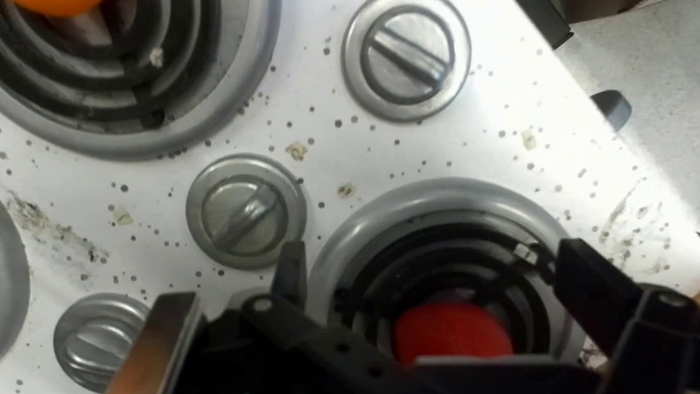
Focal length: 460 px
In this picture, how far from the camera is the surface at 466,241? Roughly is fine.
207 millimetres

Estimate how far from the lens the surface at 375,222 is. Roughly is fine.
208 millimetres

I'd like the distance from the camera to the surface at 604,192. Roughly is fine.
214 millimetres

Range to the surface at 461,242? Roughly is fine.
207 millimetres

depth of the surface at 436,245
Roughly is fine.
207 millimetres

